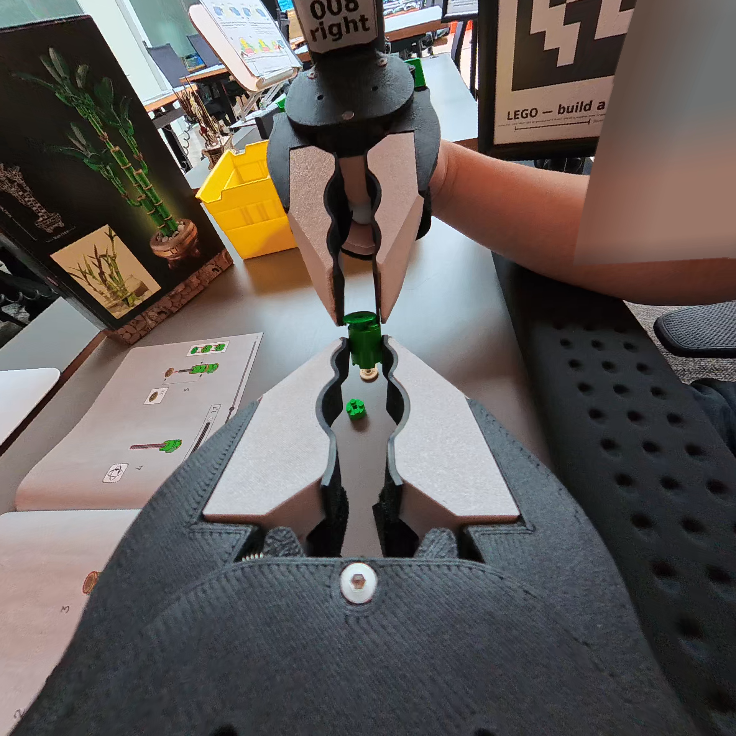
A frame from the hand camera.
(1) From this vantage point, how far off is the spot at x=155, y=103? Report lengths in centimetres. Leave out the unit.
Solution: 201
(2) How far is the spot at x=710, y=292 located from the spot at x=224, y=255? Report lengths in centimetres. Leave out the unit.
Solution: 55
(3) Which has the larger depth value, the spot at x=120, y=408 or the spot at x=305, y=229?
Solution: spot at x=120, y=408
